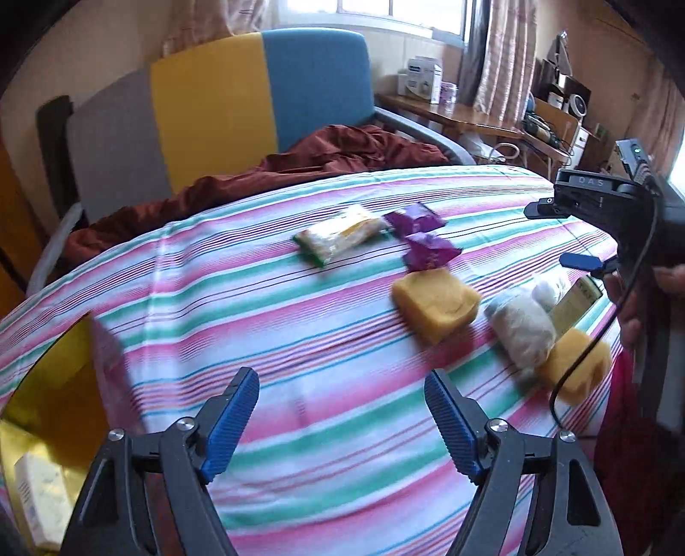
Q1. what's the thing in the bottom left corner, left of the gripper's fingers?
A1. a shiny yellow open container

Q2. As seen in the photo, which lies farther from the camera: the green-and-yellow snack packet at <338, 237> or the cluttered wooden desk at <454, 113>?
A2. cluttered wooden desk

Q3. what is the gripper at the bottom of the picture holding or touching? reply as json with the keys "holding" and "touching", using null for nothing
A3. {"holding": null, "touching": null}

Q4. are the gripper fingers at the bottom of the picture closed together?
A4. no, they're wide apart

Q5. depth of the striped bedcover at <257, 299> relative to the yellow block at <434, 305>, how much more
[cm]
A5. 3.4

Q6. Depth of the spot at pixel <343, 102> from the viewer? [cm]
A6. 71.0

